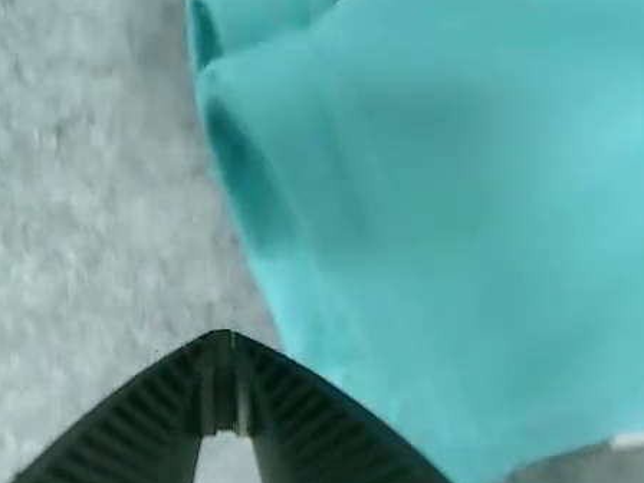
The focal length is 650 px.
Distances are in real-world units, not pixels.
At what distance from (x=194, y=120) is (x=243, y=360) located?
0.073 meters

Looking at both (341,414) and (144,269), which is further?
(144,269)

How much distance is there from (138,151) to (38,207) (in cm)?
3.2

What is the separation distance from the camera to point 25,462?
18.9cm

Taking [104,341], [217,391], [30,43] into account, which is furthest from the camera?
[104,341]

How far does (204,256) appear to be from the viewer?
0.176 meters

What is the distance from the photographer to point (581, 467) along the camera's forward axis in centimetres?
19.5

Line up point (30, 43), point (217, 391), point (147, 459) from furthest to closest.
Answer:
point (30, 43) → point (217, 391) → point (147, 459)

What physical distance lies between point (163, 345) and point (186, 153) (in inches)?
2.18

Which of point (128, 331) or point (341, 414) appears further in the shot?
point (128, 331)

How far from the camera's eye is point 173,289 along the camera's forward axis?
17.8cm

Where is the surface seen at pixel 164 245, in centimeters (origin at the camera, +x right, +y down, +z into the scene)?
(-4.3, 0.1, 17.4)

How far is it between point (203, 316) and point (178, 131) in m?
0.052

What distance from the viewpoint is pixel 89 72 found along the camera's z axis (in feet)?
0.534

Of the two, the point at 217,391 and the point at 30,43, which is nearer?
the point at 217,391

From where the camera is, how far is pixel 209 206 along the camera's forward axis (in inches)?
6.78

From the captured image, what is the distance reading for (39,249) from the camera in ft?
0.570

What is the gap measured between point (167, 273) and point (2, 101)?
6.2cm

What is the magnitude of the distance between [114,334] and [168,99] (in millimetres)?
67

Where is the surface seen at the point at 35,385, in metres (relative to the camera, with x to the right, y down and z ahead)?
(-0.083, 0.042, 0.183)

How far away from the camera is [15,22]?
0.159 m

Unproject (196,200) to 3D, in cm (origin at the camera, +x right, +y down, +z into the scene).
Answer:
(-3.4, -1.1, 17.2)

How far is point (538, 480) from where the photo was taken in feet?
0.641
